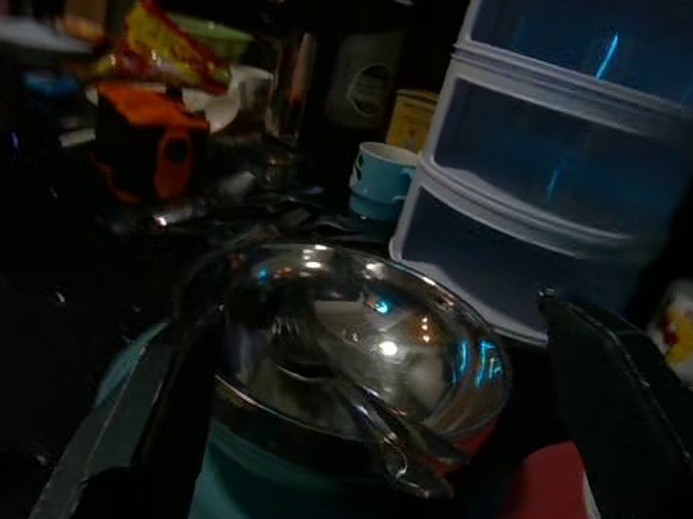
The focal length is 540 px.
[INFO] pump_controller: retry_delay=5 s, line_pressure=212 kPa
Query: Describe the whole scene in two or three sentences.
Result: The scene is a dark, crowded surface seen between two dark gripper fingers. A reflective metal bowl with metal utensils sits in the middle, with white-framed plastic drawers behind it to the right and a light blue cup beside them. Farther back on the left are a black and orange object, a colorful yellow and red packet, and other clutter.
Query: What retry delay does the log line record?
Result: The log line records a retry delay of 5 s.
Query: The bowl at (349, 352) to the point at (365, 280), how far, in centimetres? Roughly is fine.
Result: around 5cm
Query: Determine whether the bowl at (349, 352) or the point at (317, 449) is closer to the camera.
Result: the point at (317, 449)
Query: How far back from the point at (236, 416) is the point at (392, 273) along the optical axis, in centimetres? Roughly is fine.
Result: around 12cm
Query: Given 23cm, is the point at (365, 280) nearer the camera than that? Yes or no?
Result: no
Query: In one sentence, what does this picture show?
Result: A dim, cluttered surface holds a shiny metal bowl with utensils in it, next to a stack of clear-fronted plastic drawers and various other household items.
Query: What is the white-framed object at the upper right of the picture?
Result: A stack of plastic drawers
